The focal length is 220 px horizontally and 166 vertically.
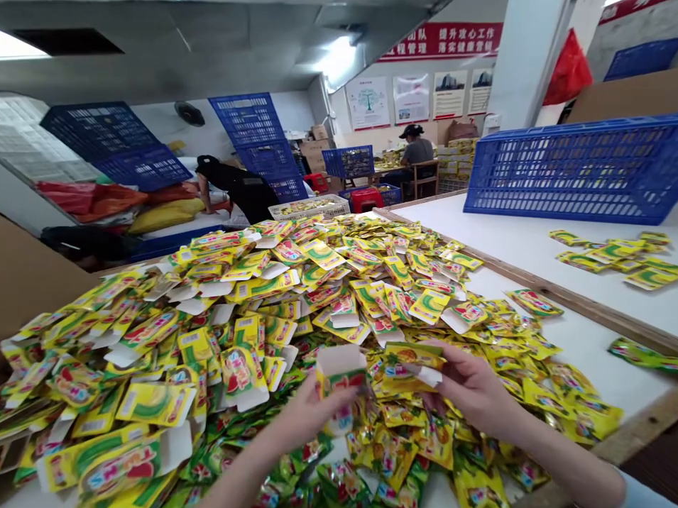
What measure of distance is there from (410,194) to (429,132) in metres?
3.007

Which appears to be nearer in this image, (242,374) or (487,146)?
(242,374)

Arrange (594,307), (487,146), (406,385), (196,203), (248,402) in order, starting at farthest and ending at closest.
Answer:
(196,203) → (487,146) → (594,307) → (248,402) → (406,385)

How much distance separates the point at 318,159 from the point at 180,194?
2894 millimetres

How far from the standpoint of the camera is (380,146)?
4347 mm

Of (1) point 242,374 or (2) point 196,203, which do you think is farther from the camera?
(2) point 196,203

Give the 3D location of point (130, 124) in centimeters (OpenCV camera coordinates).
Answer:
(-171.6, -142.6, 202.3)

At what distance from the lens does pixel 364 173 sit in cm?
286.4

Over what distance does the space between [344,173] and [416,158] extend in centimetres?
88.6

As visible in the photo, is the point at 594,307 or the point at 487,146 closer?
the point at 594,307

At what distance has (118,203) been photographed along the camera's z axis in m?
2.280

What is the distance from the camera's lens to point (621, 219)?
77.5 centimetres

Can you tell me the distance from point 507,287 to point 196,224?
102.23 inches

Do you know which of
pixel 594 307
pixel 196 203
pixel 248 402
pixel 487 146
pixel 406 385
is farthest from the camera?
pixel 196 203

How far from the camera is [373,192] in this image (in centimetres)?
221.4

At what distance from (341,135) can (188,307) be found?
4.852m

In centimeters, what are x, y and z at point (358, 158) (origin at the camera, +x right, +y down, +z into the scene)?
(26.0, -154.2, 269.3)

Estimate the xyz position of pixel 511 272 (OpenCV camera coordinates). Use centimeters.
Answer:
(48.8, 6.9, 58.0)

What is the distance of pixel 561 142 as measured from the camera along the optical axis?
69.5 cm

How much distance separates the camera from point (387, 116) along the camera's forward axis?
4076mm

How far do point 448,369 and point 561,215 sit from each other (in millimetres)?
1142

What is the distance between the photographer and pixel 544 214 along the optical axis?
2.941 feet

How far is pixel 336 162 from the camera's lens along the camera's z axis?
8.928 ft
